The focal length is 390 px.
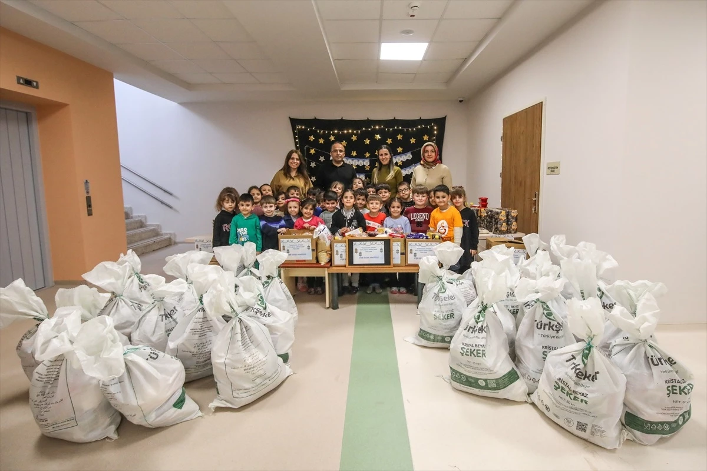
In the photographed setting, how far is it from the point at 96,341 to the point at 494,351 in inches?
69.3

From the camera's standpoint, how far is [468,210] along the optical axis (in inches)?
142

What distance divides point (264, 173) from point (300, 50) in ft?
10.3

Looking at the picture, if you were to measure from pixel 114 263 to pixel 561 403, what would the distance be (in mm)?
2396

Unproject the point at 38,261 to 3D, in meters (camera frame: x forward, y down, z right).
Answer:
(4.32, 0.29, -3.51)

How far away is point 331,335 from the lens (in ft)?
9.23

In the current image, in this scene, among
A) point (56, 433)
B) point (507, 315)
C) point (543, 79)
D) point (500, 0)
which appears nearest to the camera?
point (56, 433)

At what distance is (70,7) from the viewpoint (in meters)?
3.28

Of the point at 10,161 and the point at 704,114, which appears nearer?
the point at 704,114

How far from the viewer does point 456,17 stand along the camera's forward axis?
364 centimetres

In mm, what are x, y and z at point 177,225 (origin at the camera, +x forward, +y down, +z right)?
(7070, -188, -3206)

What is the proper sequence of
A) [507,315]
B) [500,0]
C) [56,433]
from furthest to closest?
[500,0] > [507,315] > [56,433]

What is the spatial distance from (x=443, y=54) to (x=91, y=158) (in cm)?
435

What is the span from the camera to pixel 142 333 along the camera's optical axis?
6.96 ft

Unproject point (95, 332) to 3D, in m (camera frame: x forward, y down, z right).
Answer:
(1.56, 0.39, -1.04)

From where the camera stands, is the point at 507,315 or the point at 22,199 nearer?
the point at 507,315

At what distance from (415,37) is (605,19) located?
1784 millimetres

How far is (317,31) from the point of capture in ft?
12.1

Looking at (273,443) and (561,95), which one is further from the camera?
(561,95)

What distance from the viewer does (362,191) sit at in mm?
3812

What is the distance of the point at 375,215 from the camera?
368 centimetres

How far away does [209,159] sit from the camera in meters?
6.94

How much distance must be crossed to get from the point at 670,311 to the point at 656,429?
5.77ft
